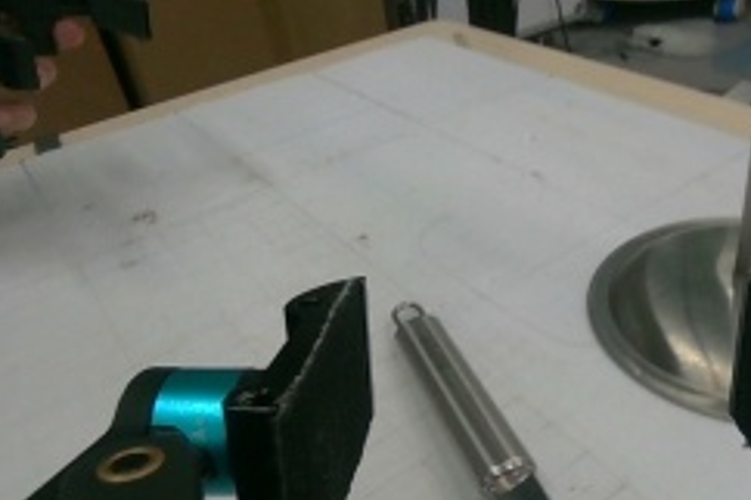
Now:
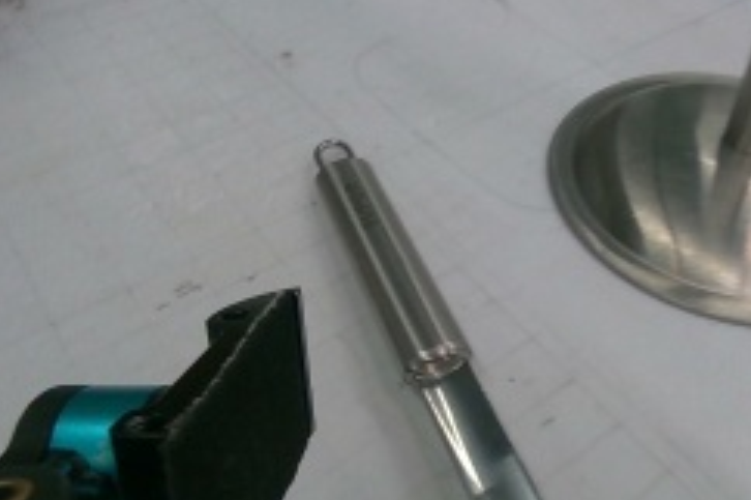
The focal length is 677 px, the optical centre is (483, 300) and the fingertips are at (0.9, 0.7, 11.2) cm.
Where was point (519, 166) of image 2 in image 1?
[564, 310]
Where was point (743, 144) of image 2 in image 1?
out of view
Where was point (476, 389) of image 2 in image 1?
[542, 497]
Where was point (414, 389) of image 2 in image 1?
out of view
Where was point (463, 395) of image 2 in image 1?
out of view
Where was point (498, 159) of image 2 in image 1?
[545, 306]
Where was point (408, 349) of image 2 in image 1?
[481, 467]
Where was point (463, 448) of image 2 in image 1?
out of view
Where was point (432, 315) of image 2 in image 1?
[500, 436]
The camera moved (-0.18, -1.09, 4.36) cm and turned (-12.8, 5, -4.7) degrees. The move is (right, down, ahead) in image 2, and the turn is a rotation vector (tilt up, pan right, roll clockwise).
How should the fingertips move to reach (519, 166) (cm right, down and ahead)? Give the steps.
In image 1: (564, 310)
Lens distortion: small
Without the rotation = (564, 310) rotated by (12.8, -5, 4.7) degrees = (511, 162)
Parallax in x = 511 - 519 = -8 px, too small to triangulate
Depth: about 27.2 cm
Right of the camera = (x - centre x) * depth / focal length = (519 - 483) * 27.2 / 677 = 1.4 cm
Down from the camera = (y - centre y) * depth / focal length = (166 - 300) * 27.2 / 677 = -5.4 cm
Offset = (right, down, depth) - fingertips = (1.4, -5.4, 27.2) - (0.9, 0.7, 11.2) = (0.5, -6.1, 16.0) cm
Is that point where the fingertips would close? no
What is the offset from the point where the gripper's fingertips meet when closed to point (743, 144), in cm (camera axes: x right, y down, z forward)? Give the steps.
In image 1: out of view, so can't triangulate
Depth: about 25.2 cm
Right of the camera = (x - centre x) * depth / focal length = (743 - 483) * 25.2 / 677 = 9.7 cm
Down from the camera = (y - centre y) * depth / focal length = (144 - 300) * 25.2 / 677 = -5.8 cm
Offset = (right, down, depth) - fingertips = (9.7, -5.8, 25.2) - (0.9, 0.7, 11.2) = (8.8, -6.5, 14.0) cm
Is that point where the fingertips would close? no
